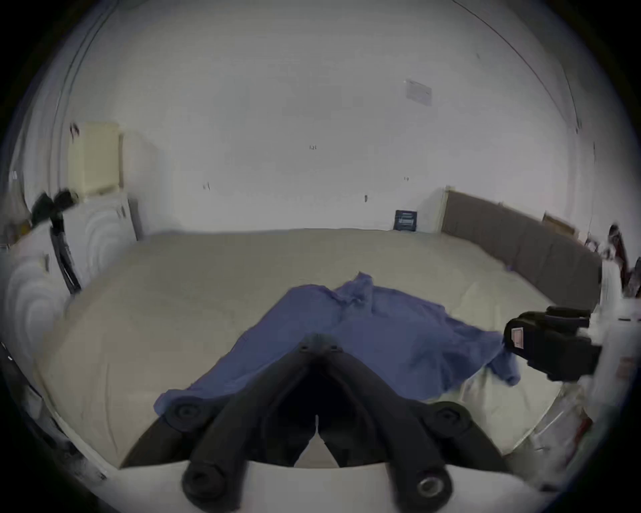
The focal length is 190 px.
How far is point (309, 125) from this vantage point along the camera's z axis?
0.885 m

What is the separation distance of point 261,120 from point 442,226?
1317 millimetres

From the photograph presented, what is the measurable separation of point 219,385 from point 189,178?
45.73 inches

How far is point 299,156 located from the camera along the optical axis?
960mm

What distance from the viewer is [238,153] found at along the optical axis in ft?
2.969

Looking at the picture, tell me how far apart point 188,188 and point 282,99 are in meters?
0.769

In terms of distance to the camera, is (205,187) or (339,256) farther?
(205,187)

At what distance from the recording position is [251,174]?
3.188 feet

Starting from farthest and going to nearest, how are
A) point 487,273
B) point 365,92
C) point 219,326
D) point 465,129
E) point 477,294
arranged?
point 465,129, point 365,92, point 487,273, point 477,294, point 219,326

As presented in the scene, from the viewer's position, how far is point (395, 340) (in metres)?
0.327

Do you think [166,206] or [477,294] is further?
[166,206]

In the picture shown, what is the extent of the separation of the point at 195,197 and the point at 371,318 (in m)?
1.178

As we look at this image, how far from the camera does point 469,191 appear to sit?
114.4cm

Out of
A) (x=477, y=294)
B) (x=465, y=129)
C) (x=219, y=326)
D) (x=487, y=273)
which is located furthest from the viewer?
(x=465, y=129)

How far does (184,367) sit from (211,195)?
3.339 ft

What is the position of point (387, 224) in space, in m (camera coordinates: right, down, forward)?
(0.440, -0.220, 1.199)

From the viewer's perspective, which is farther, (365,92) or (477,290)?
(365,92)

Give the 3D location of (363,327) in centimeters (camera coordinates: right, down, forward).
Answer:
(8.7, 14.4, 36.6)

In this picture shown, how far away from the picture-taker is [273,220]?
1.105 meters

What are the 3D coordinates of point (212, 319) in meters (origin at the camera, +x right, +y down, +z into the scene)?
(-0.249, 0.142, 0.374)

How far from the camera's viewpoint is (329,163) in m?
0.998

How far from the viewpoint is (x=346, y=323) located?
38.3 cm

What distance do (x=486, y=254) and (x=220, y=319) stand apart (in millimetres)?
1091
